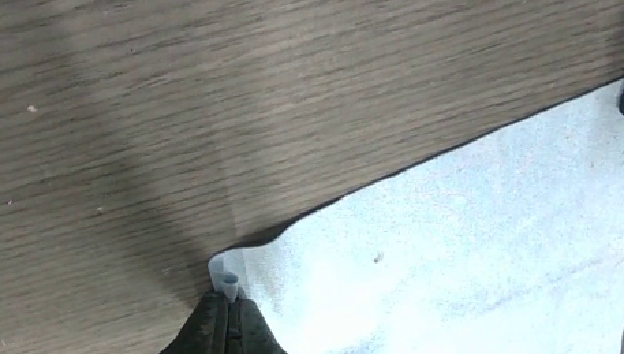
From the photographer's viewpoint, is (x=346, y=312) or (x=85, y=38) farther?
(x=346, y=312)

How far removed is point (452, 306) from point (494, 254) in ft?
0.065

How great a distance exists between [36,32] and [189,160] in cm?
3.8

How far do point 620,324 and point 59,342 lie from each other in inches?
7.21

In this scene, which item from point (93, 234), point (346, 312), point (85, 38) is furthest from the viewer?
point (346, 312)

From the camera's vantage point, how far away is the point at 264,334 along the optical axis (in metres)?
0.108

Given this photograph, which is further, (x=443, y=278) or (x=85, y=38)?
(x=443, y=278)

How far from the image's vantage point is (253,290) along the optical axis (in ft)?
0.482

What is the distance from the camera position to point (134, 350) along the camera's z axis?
0.474ft

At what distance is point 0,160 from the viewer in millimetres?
107

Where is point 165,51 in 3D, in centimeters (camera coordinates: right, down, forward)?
(-2.7, -2.3, 10.8)

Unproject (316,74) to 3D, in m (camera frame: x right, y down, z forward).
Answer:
(0.000, -0.020, 0.121)

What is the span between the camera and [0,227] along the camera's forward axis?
11.4 cm

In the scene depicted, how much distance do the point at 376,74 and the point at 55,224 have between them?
7.4cm

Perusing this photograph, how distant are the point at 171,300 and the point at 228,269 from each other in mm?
16

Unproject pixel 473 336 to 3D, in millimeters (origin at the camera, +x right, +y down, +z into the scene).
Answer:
(50, 50, 188)

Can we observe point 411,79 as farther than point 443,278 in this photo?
No

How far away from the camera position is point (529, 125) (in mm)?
148

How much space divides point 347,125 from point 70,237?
0.064 meters

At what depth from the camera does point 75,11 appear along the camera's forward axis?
99 millimetres

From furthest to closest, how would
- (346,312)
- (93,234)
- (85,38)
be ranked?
(346,312) → (93,234) → (85,38)

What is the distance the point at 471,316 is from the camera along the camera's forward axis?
181 millimetres

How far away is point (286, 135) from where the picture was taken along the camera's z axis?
12.7 centimetres
